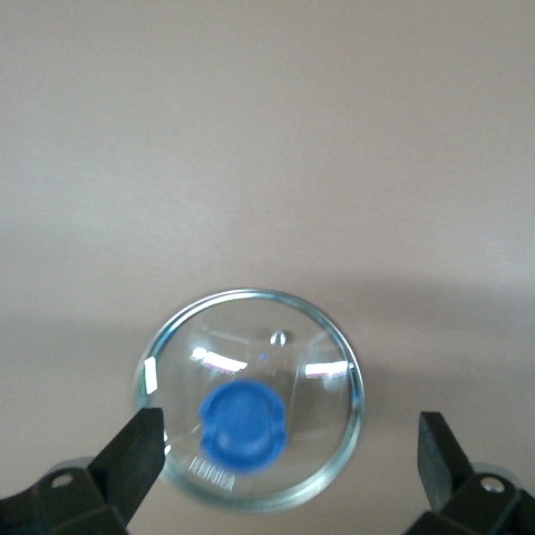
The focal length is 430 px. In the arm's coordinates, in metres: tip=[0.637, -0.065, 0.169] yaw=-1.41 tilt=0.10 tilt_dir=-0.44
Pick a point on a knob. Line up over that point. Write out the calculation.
Knob: pixel (243, 424)
Spot straight below the gripper: (293, 352)
Gap right in the picture ≈ -0.033 m
Gap up in the picture ≈ -0.034 m
Picture right, in the arm's axes = (cos(yaw), sin(yaw)) = (cos(-1.41), sin(-1.41)) = (0.160, -0.987)
Picture up, in the arm's axes = (-sin(yaw), cos(yaw)) = (0.987, 0.160)
Move = gap right * picture right + gap up * picture up = -0.033 * (0.160, -0.987) + (-0.034) * (0.987, 0.160) = (-0.039, 0.027) m
New position = tip + move = (0.637, -0.065) + (-0.039, 0.027) = (0.598, -0.038) m
Length of the move = sqrt((-0.039)^2 + 0.027^2) = 0.047 m
Lined up before moving (within 0.02 m)? 0.047 >= 0.02, so no
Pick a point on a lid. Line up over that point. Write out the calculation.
Lid: pixel (304, 346)
Spot straight below the gripper: (293, 352)
Gap right in the picture ≈ 0.009 m
Gap up in the picture ≈ 0.006 m
Picture right, in the arm's axes = (cos(yaw), sin(yaw)) = (cos(-1.41), sin(-1.41)) = (0.160, -0.987)
Picture up, in the arm's axes = (-sin(yaw), cos(yaw)) = (0.987, 0.160)
Move = gap right * picture right + gap up * picture up = 0.009 * (0.160, -0.987) + 0.006 * (0.987, 0.160) = (0.007, -0.008) m
New position = tip + move = (0.637, -0.065) + (0.007, -0.008) = (0.644, -0.073) m
Length of the move = sqrt(0.007^2 + (-0.008)^2) = 0.011 m
Lined up before moving (within 0.02 m)? 0.011 < 0.02, so yes
